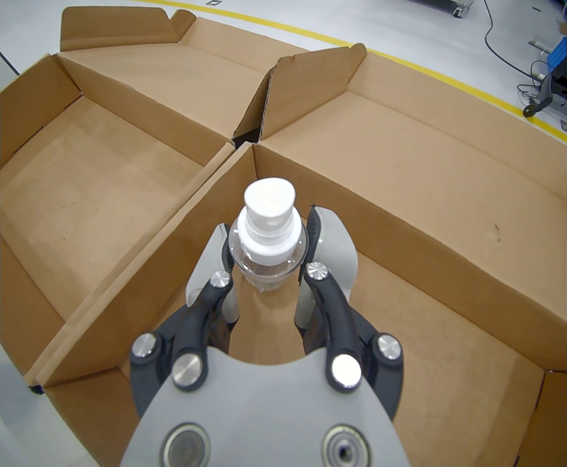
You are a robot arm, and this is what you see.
distance camera the white pump cap seen at column 269, row 221
Options: 3 inches | 5 inches | 7 inches
-> 3 inches
distance camera the spot at column 405, row 411
Options: 35 inches | 6 inches | 11 inches | 19 inches
-> 6 inches
distance camera the spot at column 254, row 154
Options: 7 inches | 15 inches | 3 inches | 2 inches
-> 7 inches
distance camera the spot at column 316, row 257
Options: 2 inches | 1 inch | 4 inches
-> 4 inches
distance camera the spot at column 157, row 293
Options: 13 inches | 7 inches | 26 inches | 3 inches
-> 7 inches
distance camera the spot at column 259, row 155
Options: 7 inches | 4 inches | 2 inches | 3 inches
-> 7 inches
